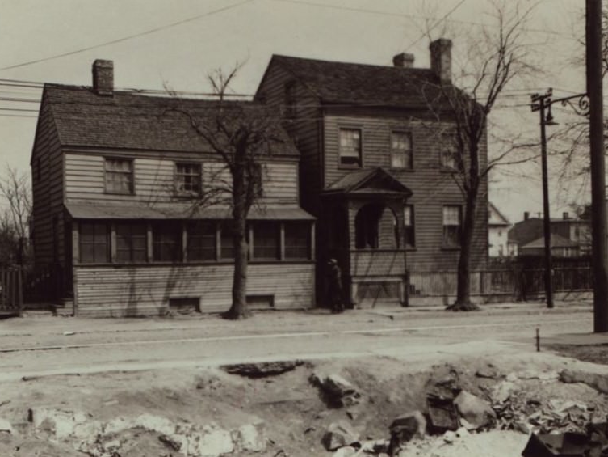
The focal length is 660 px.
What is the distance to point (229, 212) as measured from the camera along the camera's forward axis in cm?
2431

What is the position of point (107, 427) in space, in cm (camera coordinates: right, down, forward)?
(-258, 261, 875)

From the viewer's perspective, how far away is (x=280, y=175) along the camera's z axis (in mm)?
26159

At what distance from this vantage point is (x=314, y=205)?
90.7ft

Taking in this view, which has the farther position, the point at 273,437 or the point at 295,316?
the point at 295,316

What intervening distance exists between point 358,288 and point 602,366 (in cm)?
1372

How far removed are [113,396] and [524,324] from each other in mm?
12982

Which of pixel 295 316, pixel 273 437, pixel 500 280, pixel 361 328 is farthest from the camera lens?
pixel 500 280

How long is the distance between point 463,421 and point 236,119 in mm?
15254

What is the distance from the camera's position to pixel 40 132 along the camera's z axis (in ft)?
88.8

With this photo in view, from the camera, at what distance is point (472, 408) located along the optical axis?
1000 centimetres

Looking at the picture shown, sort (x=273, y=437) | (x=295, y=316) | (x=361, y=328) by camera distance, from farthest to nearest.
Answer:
(x=295, y=316)
(x=361, y=328)
(x=273, y=437)

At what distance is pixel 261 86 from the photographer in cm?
3251

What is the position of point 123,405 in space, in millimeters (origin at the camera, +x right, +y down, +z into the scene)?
(-2504, 2460, 9252)

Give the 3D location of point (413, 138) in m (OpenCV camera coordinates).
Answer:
(4.68, -3.85, 28.34)

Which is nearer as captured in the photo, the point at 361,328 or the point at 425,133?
the point at 361,328

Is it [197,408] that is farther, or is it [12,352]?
[12,352]

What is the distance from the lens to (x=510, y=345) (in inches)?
525

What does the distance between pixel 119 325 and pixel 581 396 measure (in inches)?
509

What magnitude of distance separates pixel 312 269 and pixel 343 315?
371cm

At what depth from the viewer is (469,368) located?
11.2 meters

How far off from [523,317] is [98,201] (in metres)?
14.8

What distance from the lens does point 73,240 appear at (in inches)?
840
